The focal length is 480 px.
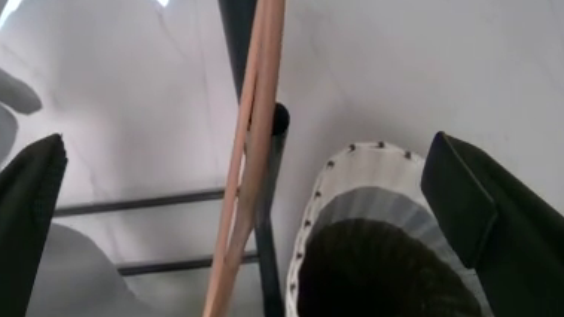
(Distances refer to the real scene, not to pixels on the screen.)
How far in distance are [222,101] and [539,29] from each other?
2.356 feet

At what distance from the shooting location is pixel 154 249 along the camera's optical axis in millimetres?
1031

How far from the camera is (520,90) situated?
3.707 ft

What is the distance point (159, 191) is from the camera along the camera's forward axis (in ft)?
3.471

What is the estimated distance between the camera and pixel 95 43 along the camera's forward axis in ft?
3.688

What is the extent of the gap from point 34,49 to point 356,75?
0.771 meters

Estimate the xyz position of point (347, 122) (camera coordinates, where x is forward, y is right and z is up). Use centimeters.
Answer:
(110.3, 14.0, 7.9)

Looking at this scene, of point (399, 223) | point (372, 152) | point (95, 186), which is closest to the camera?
point (372, 152)

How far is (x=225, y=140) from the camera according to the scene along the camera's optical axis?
3.571 feet

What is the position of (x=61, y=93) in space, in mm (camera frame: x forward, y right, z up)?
(1096, -524, 157)

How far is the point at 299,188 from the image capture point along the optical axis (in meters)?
1.070

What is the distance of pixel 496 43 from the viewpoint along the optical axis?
1.151m

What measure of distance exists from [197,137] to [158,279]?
32.4 centimetres

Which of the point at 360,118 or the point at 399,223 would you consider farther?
the point at 360,118

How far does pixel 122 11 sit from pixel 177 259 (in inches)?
24.17

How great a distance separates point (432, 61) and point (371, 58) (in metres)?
0.132

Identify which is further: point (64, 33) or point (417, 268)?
point (64, 33)

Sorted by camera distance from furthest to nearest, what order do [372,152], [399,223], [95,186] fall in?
1. [95,186]
2. [399,223]
3. [372,152]

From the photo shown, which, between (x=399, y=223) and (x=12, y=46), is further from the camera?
(x=12, y=46)

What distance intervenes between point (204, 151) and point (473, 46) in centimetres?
64.2

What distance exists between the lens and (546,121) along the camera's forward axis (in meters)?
1.117

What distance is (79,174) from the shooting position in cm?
105.8

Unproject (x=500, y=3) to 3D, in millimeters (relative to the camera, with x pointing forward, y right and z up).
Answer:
(1171, 485, 348)
